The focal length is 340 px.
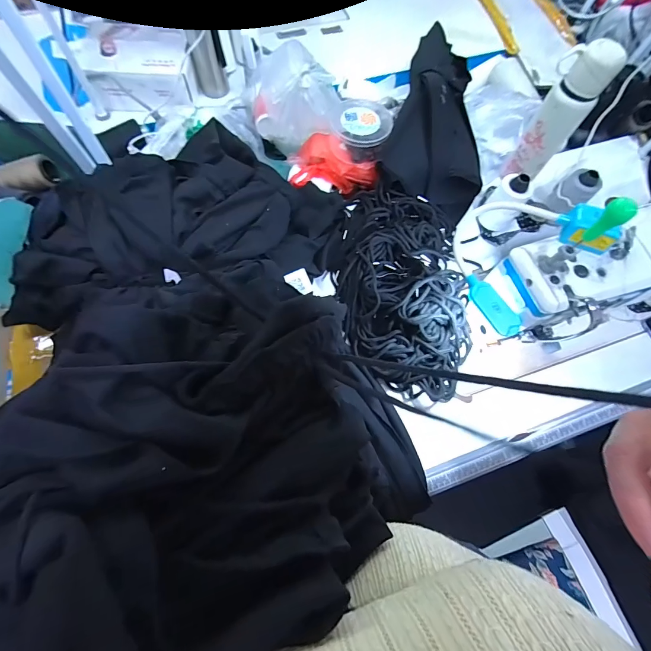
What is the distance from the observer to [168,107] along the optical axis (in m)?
0.66

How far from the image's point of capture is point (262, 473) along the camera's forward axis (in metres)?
0.24

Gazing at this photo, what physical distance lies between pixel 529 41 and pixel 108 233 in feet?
3.60

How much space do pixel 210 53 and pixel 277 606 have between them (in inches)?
35.57

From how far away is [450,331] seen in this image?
0.53 meters

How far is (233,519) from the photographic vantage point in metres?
0.23

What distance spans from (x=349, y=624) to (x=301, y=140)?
730mm

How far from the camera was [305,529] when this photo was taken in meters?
0.24

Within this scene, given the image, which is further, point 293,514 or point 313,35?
point 313,35

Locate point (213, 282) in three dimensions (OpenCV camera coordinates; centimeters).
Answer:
(-13.3, -5.1, 40.2)

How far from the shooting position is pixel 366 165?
2.199 ft

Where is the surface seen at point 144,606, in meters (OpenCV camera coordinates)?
(-0.098, 0.151, 0.182)

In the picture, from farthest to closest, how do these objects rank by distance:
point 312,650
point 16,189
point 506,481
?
point 16,189 → point 506,481 → point 312,650

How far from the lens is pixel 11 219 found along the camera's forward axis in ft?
1.93

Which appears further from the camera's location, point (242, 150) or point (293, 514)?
point (242, 150)

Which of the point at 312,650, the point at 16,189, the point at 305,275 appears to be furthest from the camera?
the point at 16,189

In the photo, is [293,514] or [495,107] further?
[495,107]

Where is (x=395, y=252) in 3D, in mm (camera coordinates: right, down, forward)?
(127, -132, 613)

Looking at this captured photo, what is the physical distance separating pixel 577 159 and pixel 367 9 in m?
0.67

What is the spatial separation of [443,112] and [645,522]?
687 mm

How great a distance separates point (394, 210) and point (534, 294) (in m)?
0.32

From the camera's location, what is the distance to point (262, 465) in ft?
0.81

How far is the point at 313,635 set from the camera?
0.695 feet
